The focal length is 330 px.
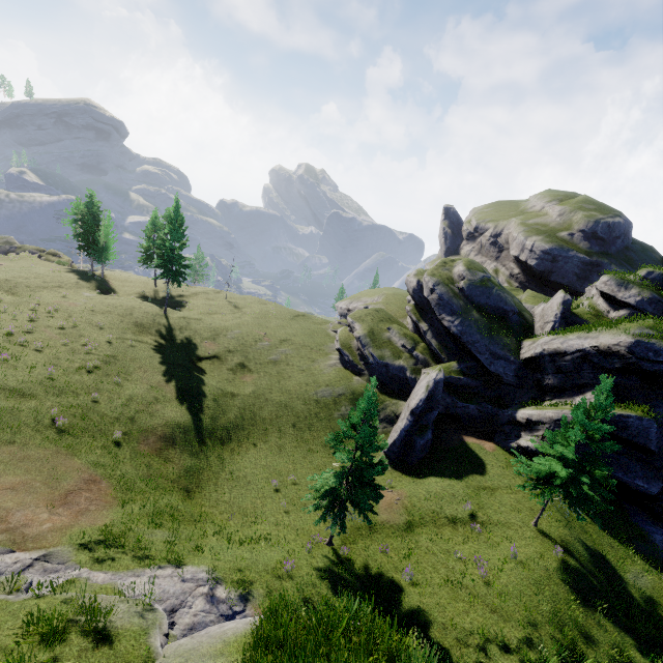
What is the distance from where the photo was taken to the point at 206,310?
5297 centimetres

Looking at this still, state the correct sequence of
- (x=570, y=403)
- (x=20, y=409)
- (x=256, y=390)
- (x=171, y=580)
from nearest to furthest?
(x=171, y=580) → (x=20, y=409) → (x=570, y=403) → (x=256, y=390)

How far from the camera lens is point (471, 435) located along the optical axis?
31.4 meters

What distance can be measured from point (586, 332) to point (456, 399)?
1255 cm

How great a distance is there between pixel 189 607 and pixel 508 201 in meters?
83.9

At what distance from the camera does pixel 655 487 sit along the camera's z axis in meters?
22.6

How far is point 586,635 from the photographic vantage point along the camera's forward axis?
1549 cm

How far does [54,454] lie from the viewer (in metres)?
19.1

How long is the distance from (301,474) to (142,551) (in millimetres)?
13842

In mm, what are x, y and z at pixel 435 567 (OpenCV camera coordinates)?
(6065, 13730, 19312)

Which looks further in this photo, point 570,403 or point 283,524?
point 570,403

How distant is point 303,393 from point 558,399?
2364cm

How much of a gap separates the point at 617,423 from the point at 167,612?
26676mm

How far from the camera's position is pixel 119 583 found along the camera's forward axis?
11961mm

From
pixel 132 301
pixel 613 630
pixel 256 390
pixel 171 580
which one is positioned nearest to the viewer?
pixel 171 580

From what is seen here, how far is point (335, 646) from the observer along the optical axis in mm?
6648

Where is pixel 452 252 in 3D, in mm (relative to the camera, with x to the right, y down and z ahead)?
(25575, -16794, 70250)

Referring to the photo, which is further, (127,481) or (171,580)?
(127,481)

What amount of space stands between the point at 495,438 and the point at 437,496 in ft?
35.7

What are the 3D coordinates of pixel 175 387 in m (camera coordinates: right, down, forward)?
(-14.84, 5.38, 31.56)

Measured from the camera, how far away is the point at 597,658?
577 inches

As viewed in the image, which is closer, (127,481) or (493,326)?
(127,481)

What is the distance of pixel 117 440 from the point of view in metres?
23.2
